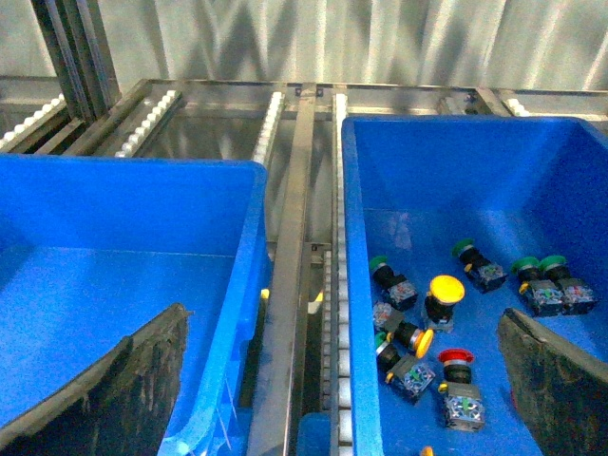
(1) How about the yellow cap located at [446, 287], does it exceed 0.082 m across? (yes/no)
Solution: no
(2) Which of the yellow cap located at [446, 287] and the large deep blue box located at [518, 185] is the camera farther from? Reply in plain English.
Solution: The large deep blue box is more distant.
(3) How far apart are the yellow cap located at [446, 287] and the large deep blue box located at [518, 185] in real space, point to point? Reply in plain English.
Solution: Roughly 0.282 m.
